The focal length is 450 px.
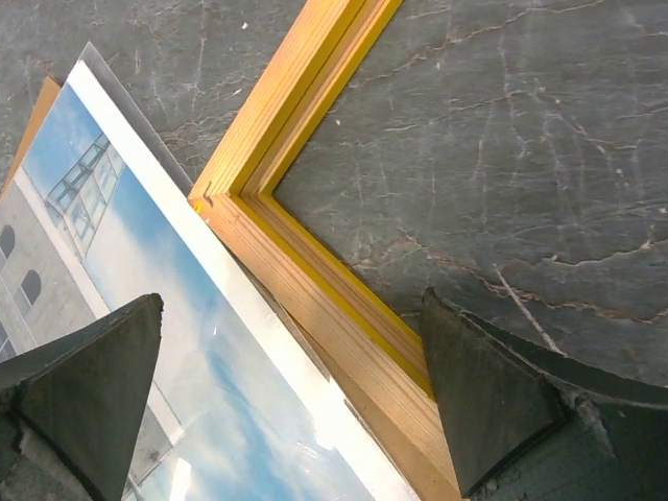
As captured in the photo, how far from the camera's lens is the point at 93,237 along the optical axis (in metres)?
0.22

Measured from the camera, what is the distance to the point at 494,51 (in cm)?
14.6

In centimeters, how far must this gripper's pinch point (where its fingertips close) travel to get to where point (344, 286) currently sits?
2.2

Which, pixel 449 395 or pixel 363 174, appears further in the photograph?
pixel 363 174

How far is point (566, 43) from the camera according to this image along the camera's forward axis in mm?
138

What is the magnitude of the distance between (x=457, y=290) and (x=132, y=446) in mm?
109

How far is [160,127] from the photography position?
20.7 cm

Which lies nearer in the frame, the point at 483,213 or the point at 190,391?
the point at 483,213

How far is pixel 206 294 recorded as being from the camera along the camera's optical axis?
19.2 centimetres

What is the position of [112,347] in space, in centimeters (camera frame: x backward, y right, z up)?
(-10.2, -5.3, -2.3)

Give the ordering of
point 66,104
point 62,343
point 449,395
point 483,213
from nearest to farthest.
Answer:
point 62,343 → point 449,395 → point 483,213 → point 66,104

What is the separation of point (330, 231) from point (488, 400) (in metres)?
0.09

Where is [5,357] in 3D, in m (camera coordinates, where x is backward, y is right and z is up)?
(-0.262, -0.204, -0.067)

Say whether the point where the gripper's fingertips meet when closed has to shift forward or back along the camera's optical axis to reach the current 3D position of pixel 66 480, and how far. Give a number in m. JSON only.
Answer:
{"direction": "back", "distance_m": 0.067}

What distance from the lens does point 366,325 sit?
0.15 metres

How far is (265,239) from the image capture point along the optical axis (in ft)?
0.53

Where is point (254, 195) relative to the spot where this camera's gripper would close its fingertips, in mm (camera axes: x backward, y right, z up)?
(-26, -16, 39)

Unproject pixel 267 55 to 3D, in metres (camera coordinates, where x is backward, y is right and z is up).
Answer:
(-0.182, -0.027, 0.079)

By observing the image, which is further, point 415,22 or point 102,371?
point 415,22

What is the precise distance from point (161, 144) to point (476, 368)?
0.558 ft

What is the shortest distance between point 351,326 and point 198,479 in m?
0.11

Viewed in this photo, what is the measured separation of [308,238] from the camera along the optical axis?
0.558 ft

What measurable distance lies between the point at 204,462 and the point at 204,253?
0.09m

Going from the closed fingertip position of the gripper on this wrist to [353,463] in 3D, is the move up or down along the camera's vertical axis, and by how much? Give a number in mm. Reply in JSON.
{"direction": "down", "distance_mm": 60}

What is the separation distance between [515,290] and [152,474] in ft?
0.60

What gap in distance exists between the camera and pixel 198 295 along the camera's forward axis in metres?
0.19

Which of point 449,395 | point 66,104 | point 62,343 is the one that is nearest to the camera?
point 62,343
